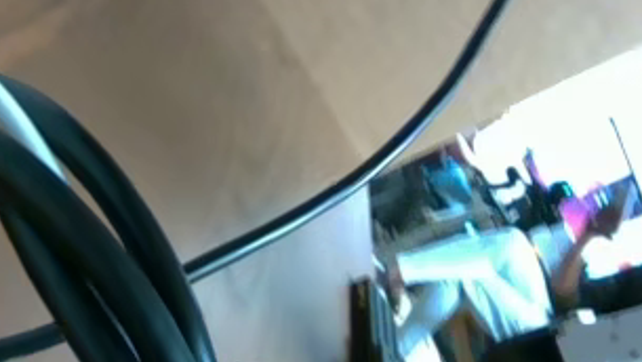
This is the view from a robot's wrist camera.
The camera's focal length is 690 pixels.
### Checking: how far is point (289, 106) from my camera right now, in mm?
Approximately 826 millimeters.

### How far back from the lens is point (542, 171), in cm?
Approximately 290.3 centimeters.

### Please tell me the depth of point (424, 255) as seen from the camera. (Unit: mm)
Approximately 2300 millimeters.

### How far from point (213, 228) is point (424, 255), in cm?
Approximately 186.8 centimeters.

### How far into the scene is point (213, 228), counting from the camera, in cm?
Approximately 48.6 centimeters.

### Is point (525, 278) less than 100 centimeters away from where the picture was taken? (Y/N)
N.

